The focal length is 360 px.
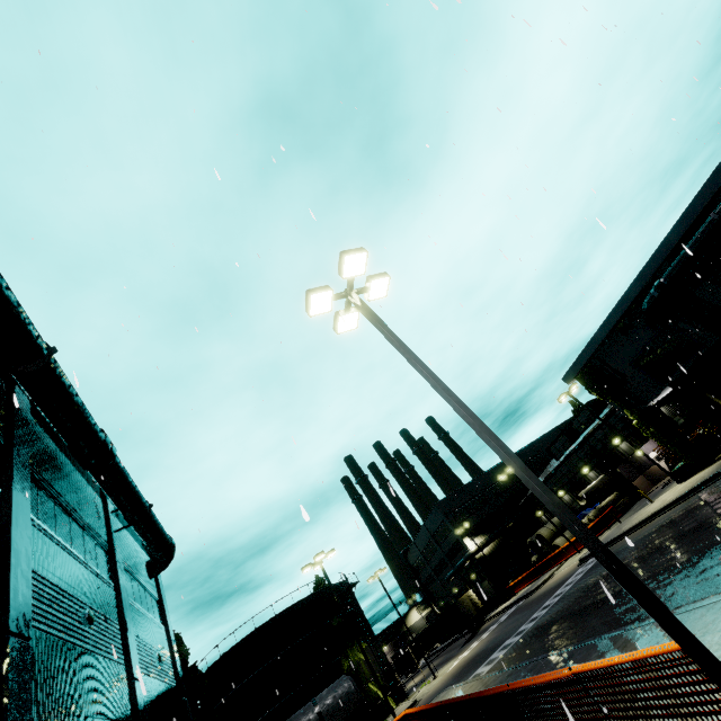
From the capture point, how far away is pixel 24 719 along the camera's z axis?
6.77m

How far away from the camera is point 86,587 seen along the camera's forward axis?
11945 millimetres

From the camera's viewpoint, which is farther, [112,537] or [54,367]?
[112,537]

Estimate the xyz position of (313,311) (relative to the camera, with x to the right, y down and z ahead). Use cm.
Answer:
(-119, -124, 916)

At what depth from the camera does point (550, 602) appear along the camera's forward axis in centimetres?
2555

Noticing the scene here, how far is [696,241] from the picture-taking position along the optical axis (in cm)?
2073

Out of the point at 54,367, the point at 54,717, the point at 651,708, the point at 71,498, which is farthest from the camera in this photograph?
the point at 71,498

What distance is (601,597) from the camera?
1691 cm

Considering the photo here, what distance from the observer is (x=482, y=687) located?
16.9 metres

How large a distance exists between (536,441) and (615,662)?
69.0 metres

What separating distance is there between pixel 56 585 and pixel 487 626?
149ft

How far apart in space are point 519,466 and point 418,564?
73.5 metres

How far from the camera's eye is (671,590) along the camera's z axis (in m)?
11.5

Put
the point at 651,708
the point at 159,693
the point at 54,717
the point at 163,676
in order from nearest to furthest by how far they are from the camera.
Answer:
the point at 651,708, the point at 54,717, the point at 159,693, the point at 163,676

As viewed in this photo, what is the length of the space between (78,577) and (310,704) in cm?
839

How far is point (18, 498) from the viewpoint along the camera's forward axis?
9.26m

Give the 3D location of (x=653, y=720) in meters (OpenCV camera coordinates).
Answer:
(5.09, 6.24, 6.25)

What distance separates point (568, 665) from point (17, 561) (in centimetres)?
1566

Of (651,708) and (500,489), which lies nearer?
(651,708)

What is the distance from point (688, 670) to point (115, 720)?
14698 mm

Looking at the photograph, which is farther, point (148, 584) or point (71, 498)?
point (148, 584)

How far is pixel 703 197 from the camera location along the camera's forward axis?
20375 millimetres

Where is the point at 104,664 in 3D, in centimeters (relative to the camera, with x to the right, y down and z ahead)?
(-804, 953, 1131)
